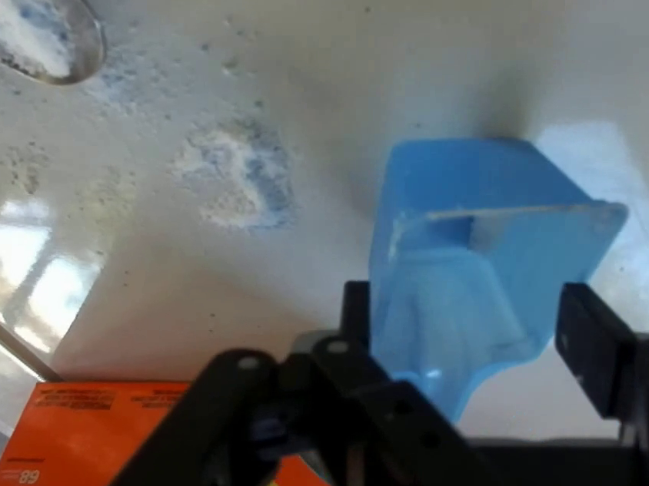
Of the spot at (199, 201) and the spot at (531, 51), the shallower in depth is the spot at (531, 51).
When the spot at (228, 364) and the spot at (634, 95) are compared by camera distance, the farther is the spot at (634, 95).
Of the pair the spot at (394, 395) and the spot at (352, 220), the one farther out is the spot at (352, 220).
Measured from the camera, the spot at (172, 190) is 21.0 cm away.
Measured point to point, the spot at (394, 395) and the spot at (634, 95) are 12.4 cm apart.
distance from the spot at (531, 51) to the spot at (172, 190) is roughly 13.0 cm
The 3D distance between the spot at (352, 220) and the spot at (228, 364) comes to 10.5 cm.
